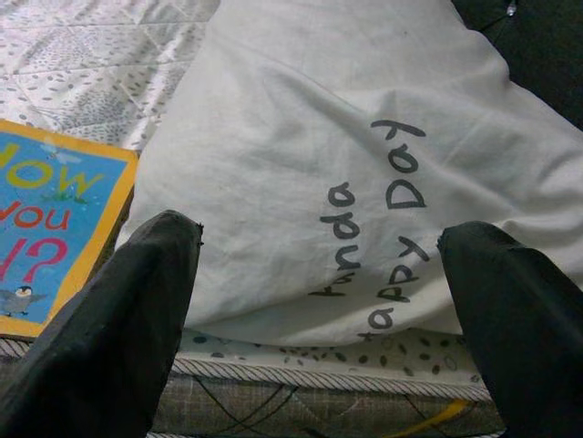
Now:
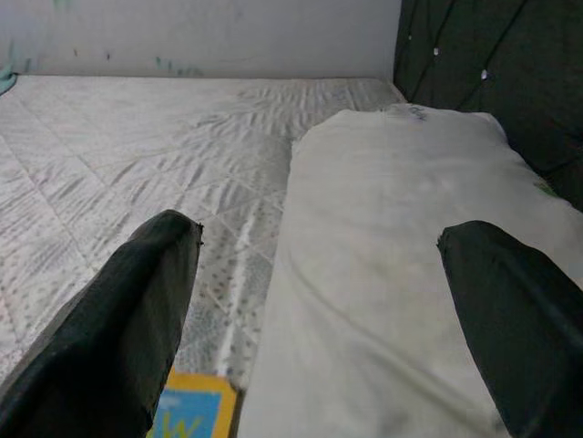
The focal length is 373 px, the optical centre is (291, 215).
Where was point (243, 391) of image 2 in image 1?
hidden
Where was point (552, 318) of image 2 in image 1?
on the gripper
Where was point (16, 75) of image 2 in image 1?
out of view
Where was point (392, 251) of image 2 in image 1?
[316, 20]
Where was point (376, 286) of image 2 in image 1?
[295, 41]
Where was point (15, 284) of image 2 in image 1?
out of view
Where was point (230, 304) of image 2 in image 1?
[146, 102]
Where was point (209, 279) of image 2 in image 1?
[124, 77]
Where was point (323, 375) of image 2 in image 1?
[230, 99]
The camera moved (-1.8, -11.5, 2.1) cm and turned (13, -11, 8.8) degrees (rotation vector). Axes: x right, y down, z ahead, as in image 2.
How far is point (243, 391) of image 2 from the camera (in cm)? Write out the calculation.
Same point in image 1: hidden, so can't triangulate
Depth by eye ≈ 35.2 cm
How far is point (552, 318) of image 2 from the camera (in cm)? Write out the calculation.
Same point in image 1: it moves with the camera, so can't triangulate
Depth by eye ≈ 6.3 cm
